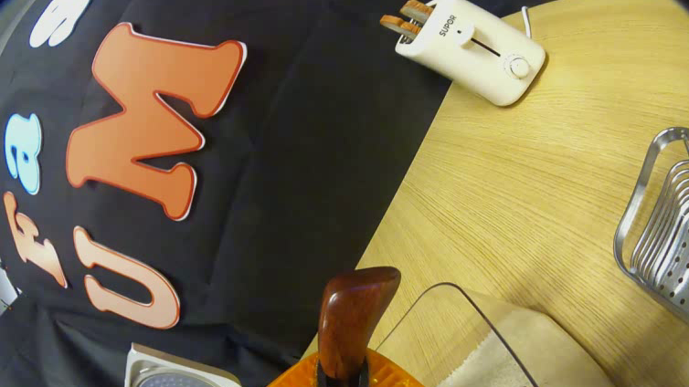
How far is the reddish-brown wooden spoon near (x=351, y=317) located from the surface at (x=323, y=151), in centimeters? Answer in a sentence. -> It's about 45.8 centimetres.
How far back from the lens is the tabletop near (x=537, y=162), in centimeters? Tell me briefly. -> 28.3 centimetres, roughly.
What's the distance to the surface at (x=547, y=128) from the camera position, in centimeters? Tell me briefly. -> Somewhere near 27.8 centimetres.
dist the tabletop near (x=537, y=162) to the surface at (x=273, y=343), in centimeters? Answer in a sentence. -> That's roughly 80.0 centimetres.
Would you say the reddish-brown wooden spoon near (x=351, y=317) or the surface at (x=323, y=151) is farther from the camera? Answer in a sentence. -> My answer is the surface at (x=323, y=151).
Camera-to-surface at (x=551, y=95) range, in centimeters? Answer in a sentence. -> Its depth is about 27.8 centimetres.
